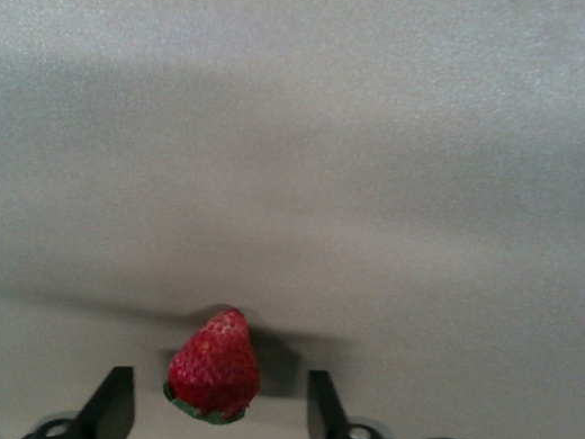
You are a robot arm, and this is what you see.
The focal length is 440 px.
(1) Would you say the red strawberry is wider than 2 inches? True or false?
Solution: false
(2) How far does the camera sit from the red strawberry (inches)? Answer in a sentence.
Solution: The range from the camera to the red strawberry is 5.5 inches.
